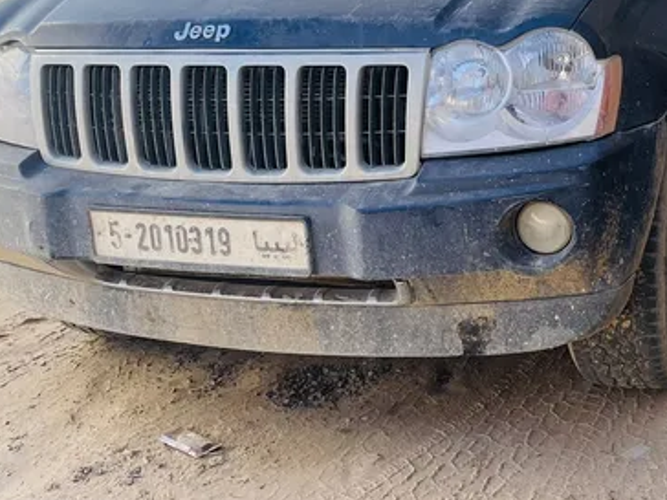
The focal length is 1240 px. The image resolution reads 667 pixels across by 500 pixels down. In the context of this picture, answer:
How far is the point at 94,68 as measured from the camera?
10.7 ft

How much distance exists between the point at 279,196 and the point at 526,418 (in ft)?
3.44

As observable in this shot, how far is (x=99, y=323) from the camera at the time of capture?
3418mm

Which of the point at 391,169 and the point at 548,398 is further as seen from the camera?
the point at 548,398

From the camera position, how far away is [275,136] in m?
3.00

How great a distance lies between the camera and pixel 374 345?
3089 mm

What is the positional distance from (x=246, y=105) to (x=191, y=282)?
0.50 metres

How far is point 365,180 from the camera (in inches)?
116

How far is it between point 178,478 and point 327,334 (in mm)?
633

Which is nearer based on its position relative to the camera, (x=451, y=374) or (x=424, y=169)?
(x=424, y=169)

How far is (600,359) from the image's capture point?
132 inches

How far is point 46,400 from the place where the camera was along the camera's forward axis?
3889mm

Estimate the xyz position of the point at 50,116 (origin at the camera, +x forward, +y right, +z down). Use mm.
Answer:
(3333, -742, -351)

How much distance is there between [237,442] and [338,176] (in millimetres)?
973

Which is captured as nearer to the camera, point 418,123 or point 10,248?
point 418,123

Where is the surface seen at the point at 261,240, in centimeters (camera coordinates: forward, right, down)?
(300, -17, -2)

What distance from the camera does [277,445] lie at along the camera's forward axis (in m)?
3.49

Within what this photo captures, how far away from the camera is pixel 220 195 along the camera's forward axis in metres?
3.05

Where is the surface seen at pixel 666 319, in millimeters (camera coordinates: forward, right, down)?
(3261, 886, 186)

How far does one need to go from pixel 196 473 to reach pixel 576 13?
5.18 feet

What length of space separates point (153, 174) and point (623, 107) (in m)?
1.18
